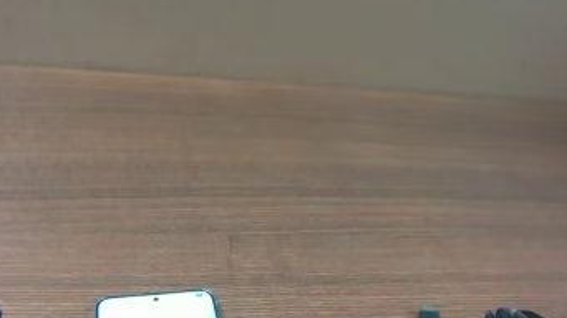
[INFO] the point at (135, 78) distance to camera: 58.6 centimeters
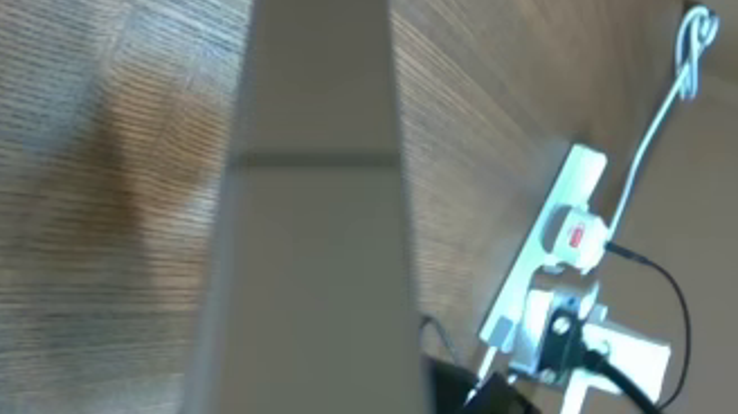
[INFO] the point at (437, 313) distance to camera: 56.0 centimeters
